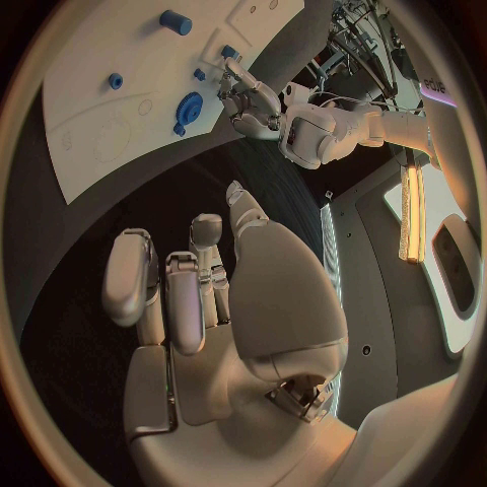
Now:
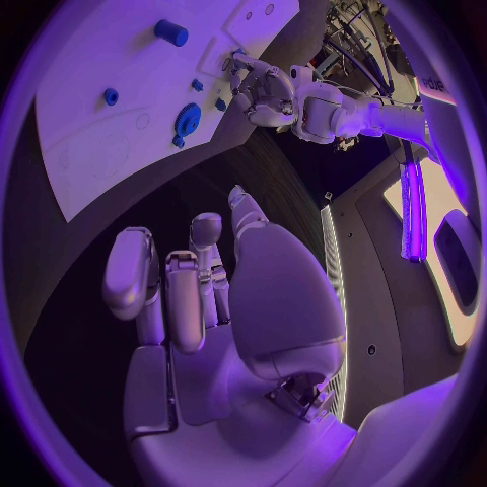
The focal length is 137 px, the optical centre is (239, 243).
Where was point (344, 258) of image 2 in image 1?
[342, 258]
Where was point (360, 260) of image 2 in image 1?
[358, 260]
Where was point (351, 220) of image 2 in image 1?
[351, 220]
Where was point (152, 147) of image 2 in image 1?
[153, 134]
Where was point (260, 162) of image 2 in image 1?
[261, 157]
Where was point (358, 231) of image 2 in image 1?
[357, 232]
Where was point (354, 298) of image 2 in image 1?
[351, 298]
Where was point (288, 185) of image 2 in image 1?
[289, 181]
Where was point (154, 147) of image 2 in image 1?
[155, 134]
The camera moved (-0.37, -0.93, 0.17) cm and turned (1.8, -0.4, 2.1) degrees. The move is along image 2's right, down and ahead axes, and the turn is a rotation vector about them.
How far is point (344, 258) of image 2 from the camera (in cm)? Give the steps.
In image 1: (342, 258)
Lens distortion: too large to triangulate
Depth by eye: about 151.9 cm
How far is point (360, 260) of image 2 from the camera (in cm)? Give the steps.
In image 1: (358, 260)
Lens distortion: too large to triangulate
Depth by eye: about 130.7 cm
